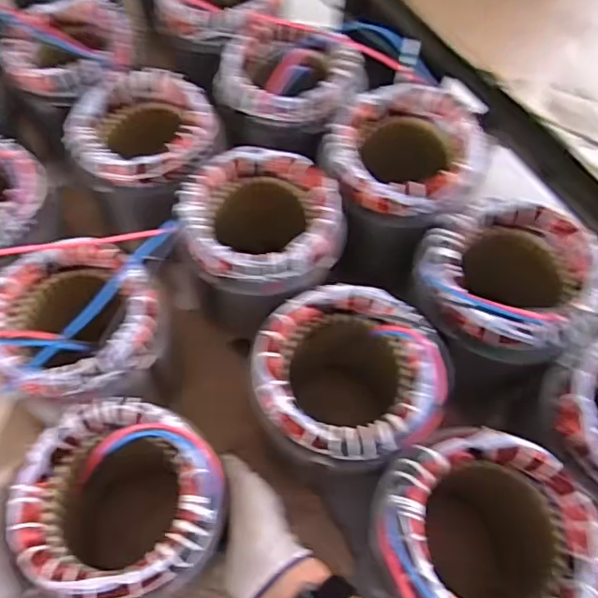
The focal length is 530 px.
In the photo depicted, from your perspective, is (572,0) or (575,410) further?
(572,0)

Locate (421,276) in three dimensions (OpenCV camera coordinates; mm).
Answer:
(102, -17, 467)

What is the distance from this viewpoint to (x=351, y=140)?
1.745 ft

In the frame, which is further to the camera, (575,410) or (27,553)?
(575,410)

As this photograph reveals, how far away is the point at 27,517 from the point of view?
14.17 inches

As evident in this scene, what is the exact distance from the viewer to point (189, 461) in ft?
1.245

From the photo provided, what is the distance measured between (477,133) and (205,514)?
42.3 cm

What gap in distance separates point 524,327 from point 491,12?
709 mm

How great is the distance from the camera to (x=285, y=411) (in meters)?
0.405

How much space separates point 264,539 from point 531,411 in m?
0.299

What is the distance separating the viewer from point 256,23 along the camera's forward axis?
63.4 cm

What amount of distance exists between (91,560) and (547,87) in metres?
0.850

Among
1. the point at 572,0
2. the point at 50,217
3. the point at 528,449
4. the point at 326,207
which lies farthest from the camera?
the point at 572,0

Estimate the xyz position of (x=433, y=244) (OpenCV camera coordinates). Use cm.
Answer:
(11.6, -4.6, 48.7)

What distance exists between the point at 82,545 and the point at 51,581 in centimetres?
16.5

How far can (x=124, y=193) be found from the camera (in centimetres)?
55.4

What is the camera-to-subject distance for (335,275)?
636 mm

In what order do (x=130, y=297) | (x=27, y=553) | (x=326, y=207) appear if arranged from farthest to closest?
(x=326, y=207) > (x=130, y=297) > (x=27, y=553)

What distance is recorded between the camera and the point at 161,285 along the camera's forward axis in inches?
24.69

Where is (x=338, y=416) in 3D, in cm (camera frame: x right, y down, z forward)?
(4.1, 13.0, 57.9)

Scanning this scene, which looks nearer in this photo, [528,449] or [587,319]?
[528,449]

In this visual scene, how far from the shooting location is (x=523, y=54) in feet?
2.847

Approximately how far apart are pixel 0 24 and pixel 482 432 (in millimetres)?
747
